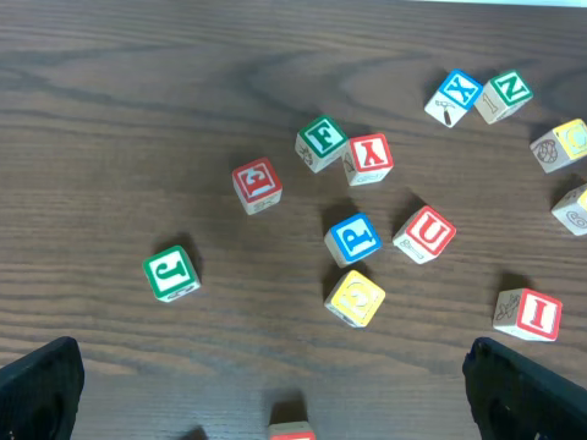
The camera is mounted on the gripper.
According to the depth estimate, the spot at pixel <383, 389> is 301 millimeters from the camera.
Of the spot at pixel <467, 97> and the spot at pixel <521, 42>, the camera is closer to the spot at pixel <467, 97>.
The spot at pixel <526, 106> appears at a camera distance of 381 millimeters.
